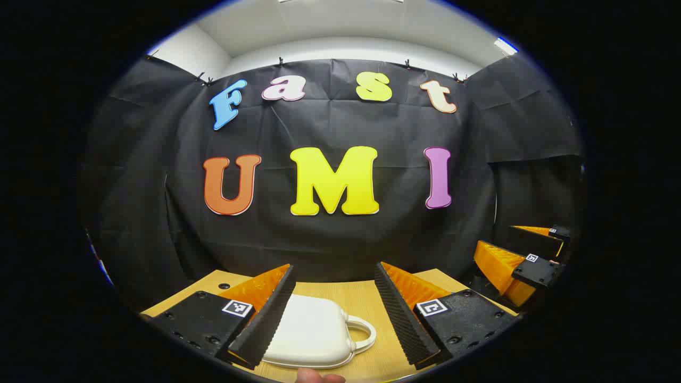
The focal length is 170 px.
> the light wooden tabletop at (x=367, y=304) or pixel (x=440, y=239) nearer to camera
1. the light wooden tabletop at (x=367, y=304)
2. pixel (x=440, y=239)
1. the light wooden tabletop at (x=367, y=304)
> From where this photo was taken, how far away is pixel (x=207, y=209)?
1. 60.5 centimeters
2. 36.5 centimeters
1. 60.5 centimeters
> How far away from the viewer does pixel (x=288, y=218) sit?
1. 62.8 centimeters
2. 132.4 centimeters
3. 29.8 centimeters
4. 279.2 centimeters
1. 62.8 centimeters
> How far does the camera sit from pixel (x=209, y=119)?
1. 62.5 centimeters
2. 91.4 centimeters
1. 62.5 centimeters
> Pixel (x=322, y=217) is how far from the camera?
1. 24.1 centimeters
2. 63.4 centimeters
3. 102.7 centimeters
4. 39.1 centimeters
2. 63.4 centimeters
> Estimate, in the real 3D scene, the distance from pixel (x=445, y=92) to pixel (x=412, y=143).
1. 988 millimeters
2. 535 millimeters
2. 535 millimeters
